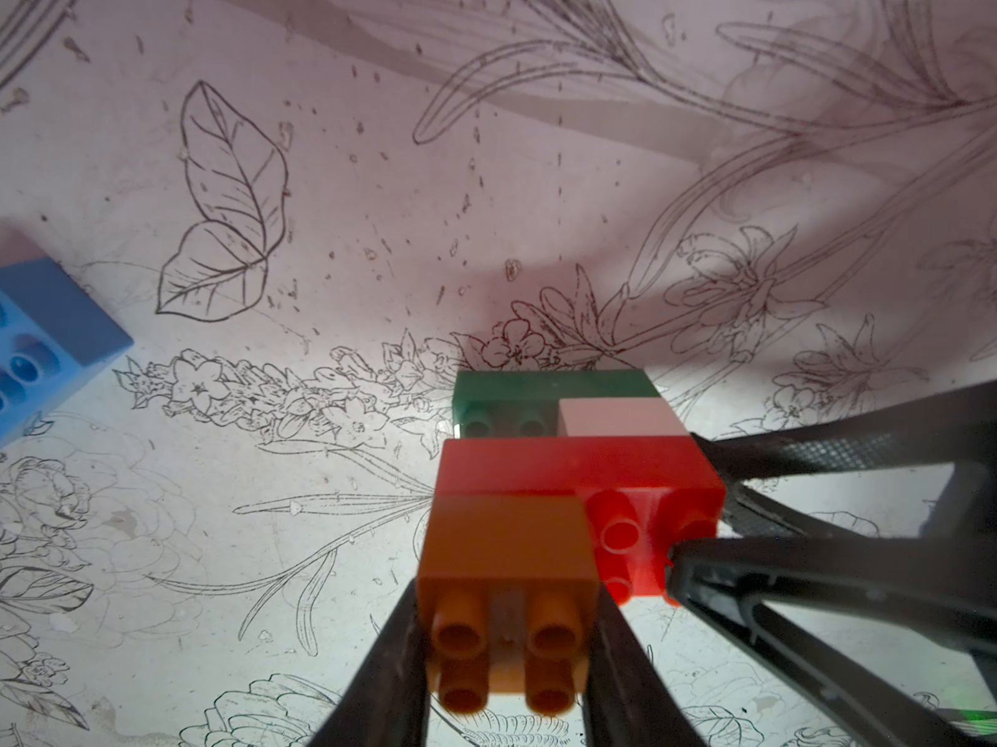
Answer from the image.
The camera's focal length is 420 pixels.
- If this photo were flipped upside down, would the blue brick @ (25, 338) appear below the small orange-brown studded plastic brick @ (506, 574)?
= yes
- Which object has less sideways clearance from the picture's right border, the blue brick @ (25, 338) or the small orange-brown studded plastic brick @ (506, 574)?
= the small orange-brown studded plastic brick
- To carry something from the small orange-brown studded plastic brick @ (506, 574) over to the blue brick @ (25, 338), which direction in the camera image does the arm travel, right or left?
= left
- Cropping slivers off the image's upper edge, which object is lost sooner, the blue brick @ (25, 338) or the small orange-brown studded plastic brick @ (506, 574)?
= the blue brick
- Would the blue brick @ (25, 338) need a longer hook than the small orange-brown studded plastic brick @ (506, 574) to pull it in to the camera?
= yes
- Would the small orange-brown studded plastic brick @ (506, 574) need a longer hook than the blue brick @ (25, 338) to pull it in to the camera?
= no
